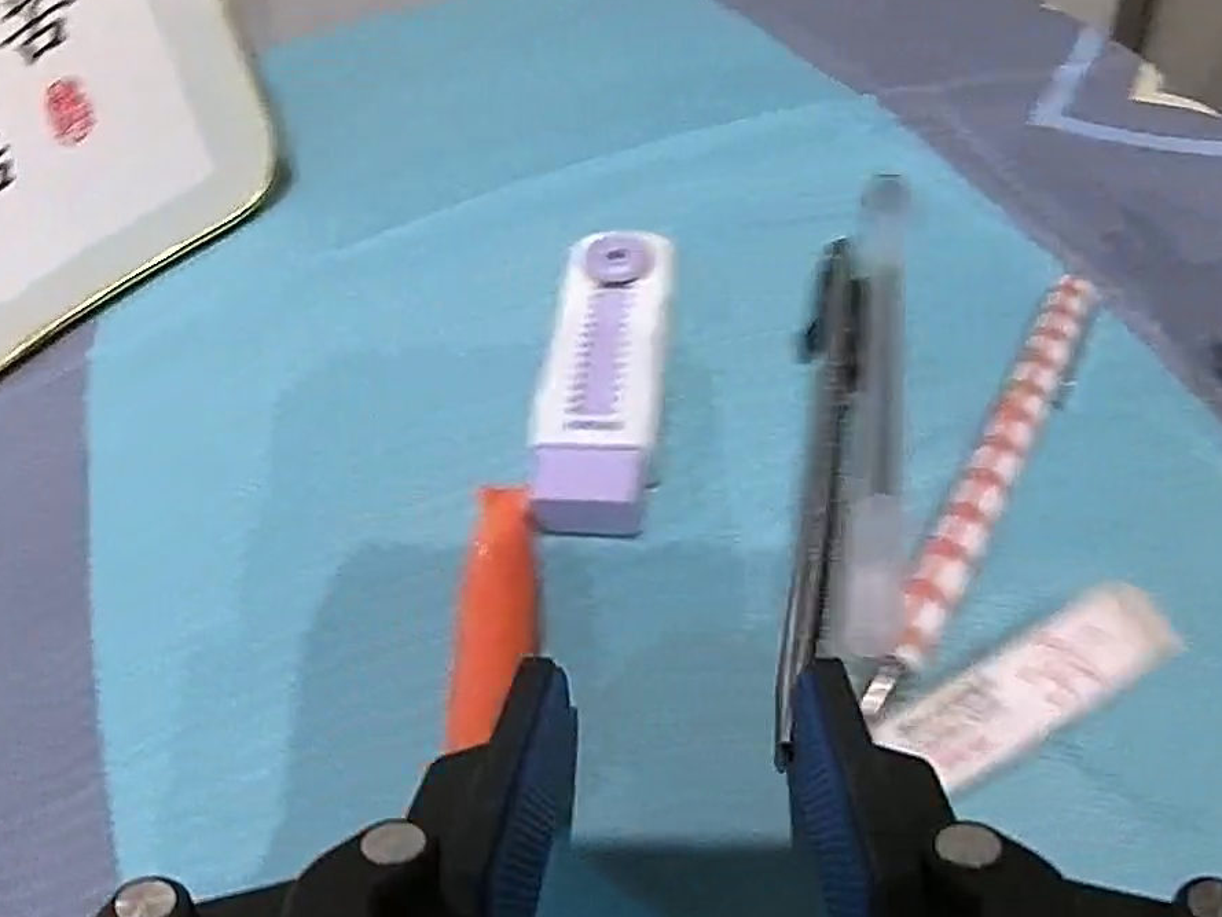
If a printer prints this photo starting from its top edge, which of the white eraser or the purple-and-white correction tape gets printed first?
The purple-and-white correction tape.
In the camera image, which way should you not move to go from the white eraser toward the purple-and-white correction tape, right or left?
Right.
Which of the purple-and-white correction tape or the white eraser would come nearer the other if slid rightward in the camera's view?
The purple-and-white correction tape.
